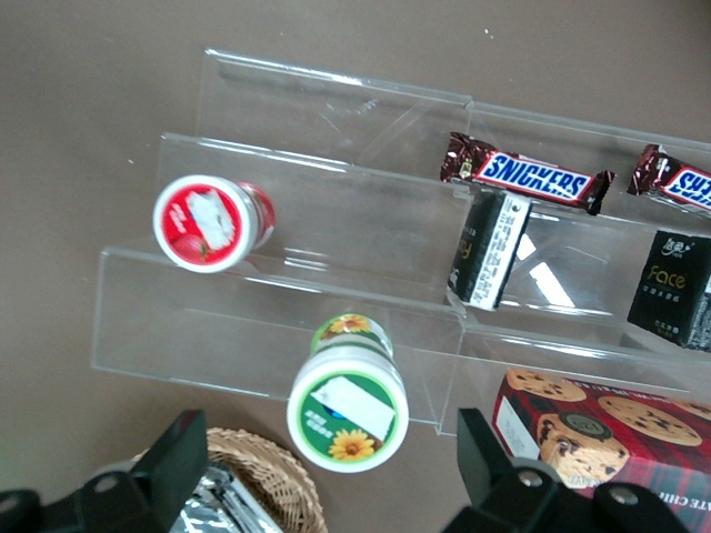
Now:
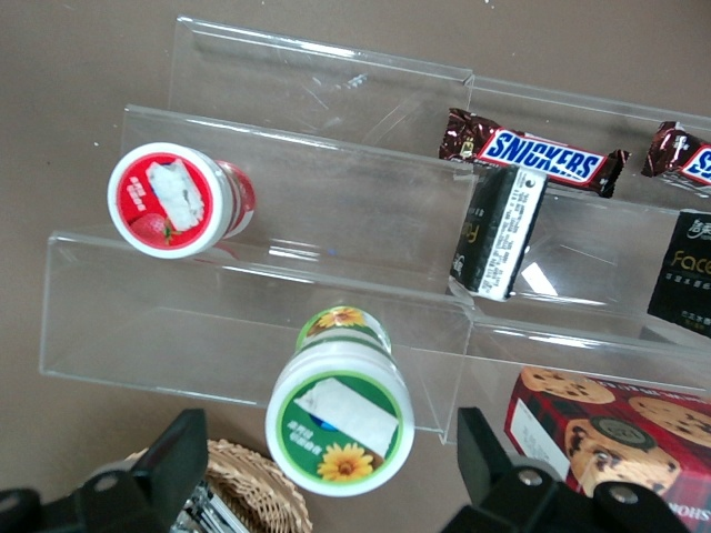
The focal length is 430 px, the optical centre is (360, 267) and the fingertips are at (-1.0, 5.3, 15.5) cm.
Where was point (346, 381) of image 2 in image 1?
[353, 379]
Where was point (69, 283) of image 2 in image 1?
[117, 291]
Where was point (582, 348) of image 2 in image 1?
[564, 352]
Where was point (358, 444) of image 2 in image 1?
[362, 430]
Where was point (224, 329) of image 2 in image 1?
[249, 332]
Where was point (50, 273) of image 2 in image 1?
[102, 283]
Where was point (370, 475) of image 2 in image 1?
[372, 456]
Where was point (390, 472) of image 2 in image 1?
[388, 454]
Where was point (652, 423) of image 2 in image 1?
[614, 418]
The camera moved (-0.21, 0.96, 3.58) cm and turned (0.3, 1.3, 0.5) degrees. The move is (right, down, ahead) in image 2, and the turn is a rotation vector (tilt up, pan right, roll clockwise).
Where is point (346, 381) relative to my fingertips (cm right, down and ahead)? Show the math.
In image 1: (353, 379)
Lens distortion: small
Without the rotation = (353, 379) rotated by (-0.3, -1.3, -0.5) degrees = (344, 382)
Parallax in x = 344 - 346 = -2 px, too small to triangulate
Depth by eye ~ 15.2 cm
Right of the camera = (x - centre x) * depth / focal length = (346 - 360) * 15.2 / 430 = -0.5 cm
Down from the camera = (y - centre y) * depth / focal length = (381 - 267) * 15.2 / 430 = 4.0 cm
Offset = (right, down, depth) - fingertips = (-0.5, 4.0, 15.2) - (-1.0, 5.3, 15.5) = (0.5, -1.3, -0.3) cm
Would the fingertips close on that exact spot? maybe
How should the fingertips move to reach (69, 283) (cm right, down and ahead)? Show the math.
In image 1: (117, 291)
Lens distortion: small
Without the rotation = (117, 291) rotated by (-0.3, -1.3, -0.5) degrees = (104, 296)
Parallax in x = 104 - 69 = 35 px
Pixels from centre = 104 - 360 = -256 px
Depth = (focal length * move right - pixels from centre * move ahead) / parallax = (430 * (-0.21) - (-256) * 3.58) / 35 = (-90.3 - (-916.48)) / 35 = 826.18 / 35 = 23.6 cm
Right of the camera ~ -16.2 cm
Down from the camera ~ 0.9 cm
Offset = (right, down, depth) - fingertips = (-16.2, 0.9, 23.6) - (-1.0, 5.3, 15.5) = (-15.2, -4.4, 8.1) cm
Would the fingertips close on that exact spot? no
